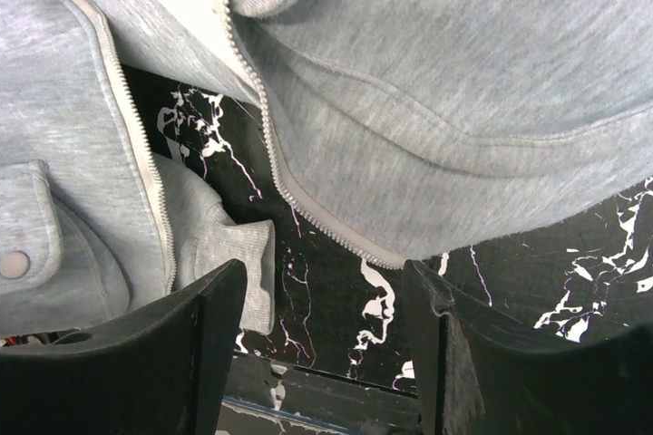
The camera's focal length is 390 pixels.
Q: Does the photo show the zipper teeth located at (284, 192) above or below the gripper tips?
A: above
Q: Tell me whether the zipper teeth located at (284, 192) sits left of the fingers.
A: yes
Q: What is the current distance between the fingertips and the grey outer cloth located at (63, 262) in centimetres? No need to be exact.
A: 19 centimetres
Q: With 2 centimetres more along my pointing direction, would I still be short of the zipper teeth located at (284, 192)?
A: yes
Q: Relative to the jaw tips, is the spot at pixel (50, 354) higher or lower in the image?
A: lower
